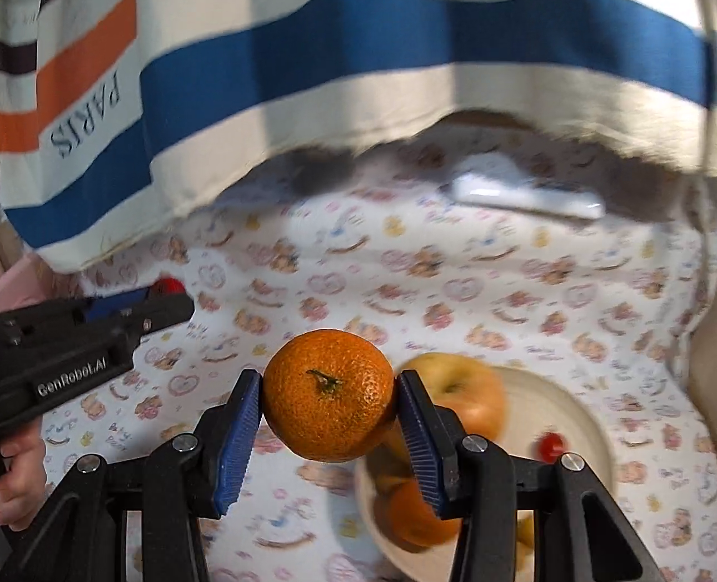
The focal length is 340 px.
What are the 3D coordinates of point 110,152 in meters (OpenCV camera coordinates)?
(-0.243, -0.139, 0.252)

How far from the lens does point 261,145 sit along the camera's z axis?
0.772 feet

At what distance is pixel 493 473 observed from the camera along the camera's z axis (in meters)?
0.065

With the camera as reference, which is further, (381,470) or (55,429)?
(55,429)

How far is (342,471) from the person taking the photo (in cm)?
23.2

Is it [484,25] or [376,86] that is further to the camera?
[484,25]

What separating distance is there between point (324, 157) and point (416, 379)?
24.9 centimetres

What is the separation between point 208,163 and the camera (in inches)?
7.97

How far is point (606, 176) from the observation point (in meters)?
0.313

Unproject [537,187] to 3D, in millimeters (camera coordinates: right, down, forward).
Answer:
(156, -88, 256)

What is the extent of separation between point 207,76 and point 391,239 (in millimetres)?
197

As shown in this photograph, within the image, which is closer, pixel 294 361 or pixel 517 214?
pixel 294 361

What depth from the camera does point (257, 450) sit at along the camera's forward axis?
0.248 m

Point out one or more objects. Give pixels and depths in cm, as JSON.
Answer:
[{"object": "red cherry", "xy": [549, 446], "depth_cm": 20.8}, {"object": "yellow apple", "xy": [463, 401], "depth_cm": 18.8}, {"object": "bear-print cloth", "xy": [497, 292], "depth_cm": 31.7}, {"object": "cream bowl", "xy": [591, 442], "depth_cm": 20.6}, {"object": "white remote", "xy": [524, 198], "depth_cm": 25.7}]

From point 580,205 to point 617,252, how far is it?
0.236 ft

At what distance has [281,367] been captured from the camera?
4.36 inches

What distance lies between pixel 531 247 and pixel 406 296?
0.132 metres

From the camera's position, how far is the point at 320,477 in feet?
0.748
